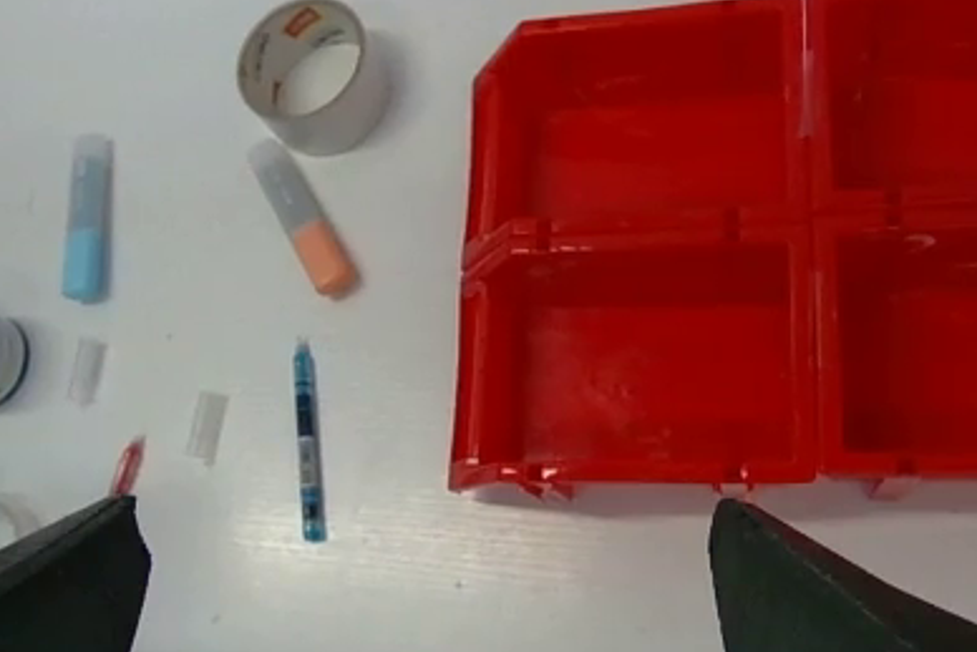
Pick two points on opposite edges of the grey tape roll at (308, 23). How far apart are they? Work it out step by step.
Real size ≈ 9.7 cm
Edge pixels: (261, 20), (369, 129)
Size in the image = √((369 - 261)² + (129 - 20)²) = 153 px
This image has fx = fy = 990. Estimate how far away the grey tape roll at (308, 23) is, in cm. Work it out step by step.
Depth = focal length × real size / size in the image = 990 × 9.7 / 153 = 62.8 cm
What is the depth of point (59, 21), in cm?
71.1
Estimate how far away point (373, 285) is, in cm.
58.9
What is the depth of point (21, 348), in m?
0.640
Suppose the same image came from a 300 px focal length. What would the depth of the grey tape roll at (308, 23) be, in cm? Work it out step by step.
Depth = focal length × real size / size in the image = 300 × 9.7 / 153 = 19.0 cm
